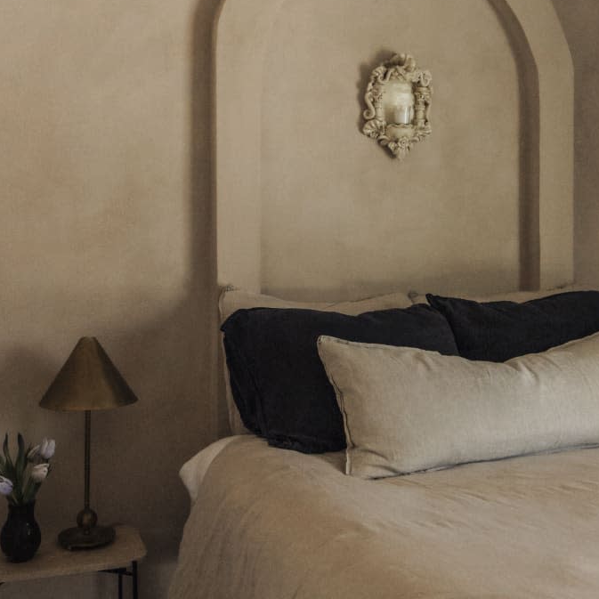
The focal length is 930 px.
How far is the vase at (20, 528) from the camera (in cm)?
248.6
